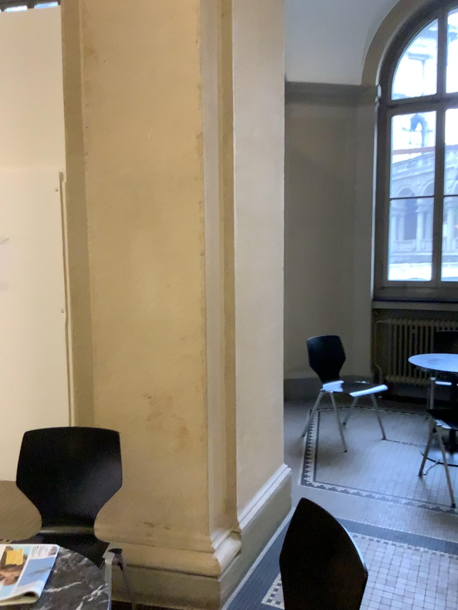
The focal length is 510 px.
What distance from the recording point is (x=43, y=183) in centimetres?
331

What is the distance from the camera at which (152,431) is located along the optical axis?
91.0 inches

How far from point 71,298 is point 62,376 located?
112cm

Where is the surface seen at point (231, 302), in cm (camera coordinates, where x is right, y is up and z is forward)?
(1, 0, 236)

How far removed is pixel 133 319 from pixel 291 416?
282cm

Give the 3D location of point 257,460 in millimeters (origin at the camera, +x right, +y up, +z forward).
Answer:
(148, -840, 2736)

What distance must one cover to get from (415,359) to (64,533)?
2.65 metres

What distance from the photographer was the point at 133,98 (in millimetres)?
2176

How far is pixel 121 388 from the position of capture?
2326mm

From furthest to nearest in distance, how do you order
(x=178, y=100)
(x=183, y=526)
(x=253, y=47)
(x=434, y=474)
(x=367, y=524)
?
(x=434, y=474) → (x=367, y=524) → (x=253, y=47) → (x=183, y=526) → (x=178, y=100)

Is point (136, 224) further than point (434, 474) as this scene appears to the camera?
No

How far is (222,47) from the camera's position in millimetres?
2246

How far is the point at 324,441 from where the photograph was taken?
409 centimetres

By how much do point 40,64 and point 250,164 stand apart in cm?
173

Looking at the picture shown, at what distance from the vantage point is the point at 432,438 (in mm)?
3455

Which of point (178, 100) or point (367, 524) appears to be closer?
point (178, 100)

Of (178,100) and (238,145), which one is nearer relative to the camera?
(178,100)

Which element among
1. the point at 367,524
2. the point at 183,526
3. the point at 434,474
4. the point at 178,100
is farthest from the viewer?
the point at 434,474

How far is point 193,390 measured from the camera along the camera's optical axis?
88.4 inches

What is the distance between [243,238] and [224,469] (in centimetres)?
110

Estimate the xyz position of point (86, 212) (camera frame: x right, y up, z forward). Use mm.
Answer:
(-645, 408, 2285)

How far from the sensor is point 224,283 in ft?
7.68

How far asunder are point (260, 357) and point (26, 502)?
181cm
